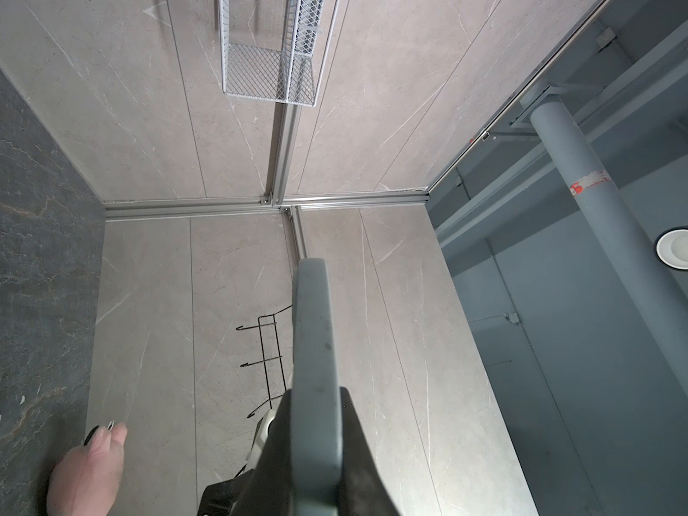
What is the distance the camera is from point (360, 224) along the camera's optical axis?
36.01 inches

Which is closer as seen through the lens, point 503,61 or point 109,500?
point 109,500

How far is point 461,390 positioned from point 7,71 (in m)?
1.083

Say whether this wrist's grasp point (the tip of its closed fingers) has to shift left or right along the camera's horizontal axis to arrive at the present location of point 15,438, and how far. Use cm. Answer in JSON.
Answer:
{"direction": "left", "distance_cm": 40.4}

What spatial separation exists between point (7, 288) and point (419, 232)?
0.939 metres

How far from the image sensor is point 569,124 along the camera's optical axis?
1.700 metres

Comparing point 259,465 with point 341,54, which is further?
point 341,54

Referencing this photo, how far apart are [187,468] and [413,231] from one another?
82.3 centimetres

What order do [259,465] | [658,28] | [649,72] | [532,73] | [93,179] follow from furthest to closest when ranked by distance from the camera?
[658,28] → [649,72] → [532,73] → [93,179] → [259,465]

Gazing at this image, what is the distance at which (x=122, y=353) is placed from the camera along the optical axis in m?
0.599

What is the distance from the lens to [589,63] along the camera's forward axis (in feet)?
7.431

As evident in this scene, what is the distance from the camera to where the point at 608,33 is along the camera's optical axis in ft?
7.013

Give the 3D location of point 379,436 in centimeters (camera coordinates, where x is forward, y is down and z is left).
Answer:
(71.0, 39.1, -8.0)

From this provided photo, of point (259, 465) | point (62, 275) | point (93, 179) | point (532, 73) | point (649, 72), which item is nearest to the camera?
point (259, 465)

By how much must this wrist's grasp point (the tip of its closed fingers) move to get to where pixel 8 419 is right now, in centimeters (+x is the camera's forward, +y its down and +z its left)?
(23.2, 14.1, 40.4)

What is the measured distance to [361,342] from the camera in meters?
0.778

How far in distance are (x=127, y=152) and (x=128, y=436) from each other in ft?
1.763

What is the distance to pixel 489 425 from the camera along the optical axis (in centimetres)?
80.7

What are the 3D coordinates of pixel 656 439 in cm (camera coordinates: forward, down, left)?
(225.1, 115.9, -212.4)

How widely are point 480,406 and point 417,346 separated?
0.699ft

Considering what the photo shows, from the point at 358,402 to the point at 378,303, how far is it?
245 mm

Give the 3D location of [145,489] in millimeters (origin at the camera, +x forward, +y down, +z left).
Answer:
(539, 414, 383)

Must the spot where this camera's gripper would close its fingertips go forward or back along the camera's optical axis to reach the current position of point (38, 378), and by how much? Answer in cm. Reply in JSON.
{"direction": "forward", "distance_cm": 28.7}

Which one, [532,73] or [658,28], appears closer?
[532,73]

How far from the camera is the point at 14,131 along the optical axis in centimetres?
35.6

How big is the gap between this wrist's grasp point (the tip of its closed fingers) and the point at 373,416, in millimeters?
702

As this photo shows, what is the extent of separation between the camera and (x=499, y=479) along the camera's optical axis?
30.02 inches
